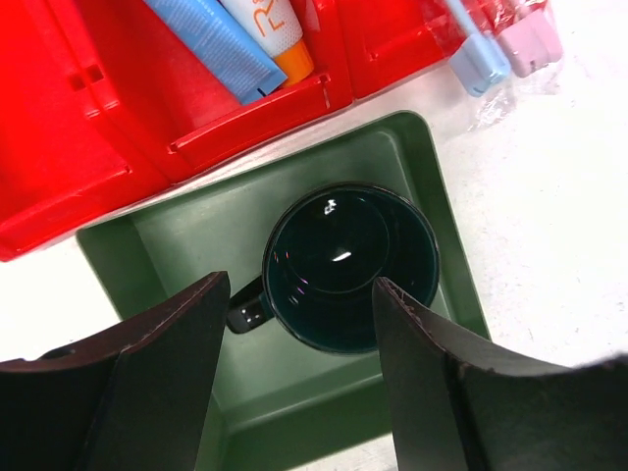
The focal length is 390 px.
What's the range from the camera to the spot at pixel [137, 433] in mm? Tell me briefly.

75 millimetres or so.

I wonder if the spot at pixel [118, 172] is further away from the camera than the spot at pixel [95, 352]. Yes or no?

yes

How far does the spot at pixel [572, 140] lie from the point of view of this shot in mm? Tell me briefly.

Maybe 268 millimetres.

camera distance: the spot at pixel [357, 347] less than the spot at pixel [444, 341]? Yes or no?

no

What's the z-distance of the spot at pixel [316, 332] from the camera in mm? Tell me briefly.

Its depth is about 207 millimetres.

